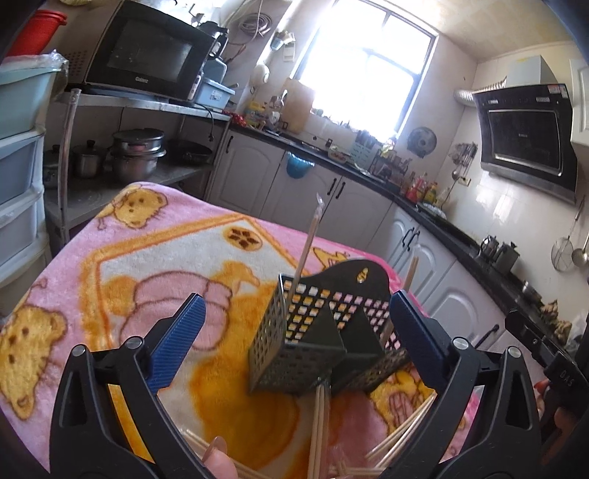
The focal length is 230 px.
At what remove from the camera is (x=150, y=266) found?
0.297m

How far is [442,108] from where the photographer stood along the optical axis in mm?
1621

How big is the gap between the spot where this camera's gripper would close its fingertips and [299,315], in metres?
0.128

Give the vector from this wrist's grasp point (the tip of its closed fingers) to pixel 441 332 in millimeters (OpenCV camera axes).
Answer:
(59, 4, -60)

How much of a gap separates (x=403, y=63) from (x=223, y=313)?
255.9 centimetres

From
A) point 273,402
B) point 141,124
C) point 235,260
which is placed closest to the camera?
point 273,402

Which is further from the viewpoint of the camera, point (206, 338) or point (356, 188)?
point (356, 188)

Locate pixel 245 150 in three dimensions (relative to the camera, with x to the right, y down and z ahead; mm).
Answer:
(-325, -568, 1431)

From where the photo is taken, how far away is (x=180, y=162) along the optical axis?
1175 millimetres

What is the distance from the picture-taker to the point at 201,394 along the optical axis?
17.7cm

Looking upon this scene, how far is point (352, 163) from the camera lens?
1.871 m

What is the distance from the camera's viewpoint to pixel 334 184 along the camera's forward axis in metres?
1.480

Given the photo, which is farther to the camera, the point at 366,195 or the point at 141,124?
the point at 366,195

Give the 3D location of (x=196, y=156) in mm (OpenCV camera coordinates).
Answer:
(-570, -458, 1183)

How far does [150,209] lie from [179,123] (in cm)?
127.3

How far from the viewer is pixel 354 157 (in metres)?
1.896

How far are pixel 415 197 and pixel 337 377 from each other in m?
1.757

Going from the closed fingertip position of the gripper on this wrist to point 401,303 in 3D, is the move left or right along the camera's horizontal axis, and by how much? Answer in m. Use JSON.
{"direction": "right", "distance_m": 0.051}

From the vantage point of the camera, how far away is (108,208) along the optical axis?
13.58 inches

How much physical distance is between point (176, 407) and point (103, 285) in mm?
186

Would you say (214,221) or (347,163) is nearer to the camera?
(214,221)

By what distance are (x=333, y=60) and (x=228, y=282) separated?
2.238 meters

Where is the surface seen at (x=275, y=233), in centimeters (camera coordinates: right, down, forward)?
(-4.6, -0.4, 57.5)

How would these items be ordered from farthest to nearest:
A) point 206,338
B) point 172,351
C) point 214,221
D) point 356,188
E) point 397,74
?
point 397,74 > point 356,188 > point 214,221 > point 206,338 > point 172,351

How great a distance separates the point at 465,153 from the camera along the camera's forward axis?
58.63 inches

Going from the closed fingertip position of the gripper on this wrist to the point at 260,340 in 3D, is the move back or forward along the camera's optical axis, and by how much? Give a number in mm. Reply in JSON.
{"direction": "forward", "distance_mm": 95}

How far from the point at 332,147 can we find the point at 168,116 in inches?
50.59
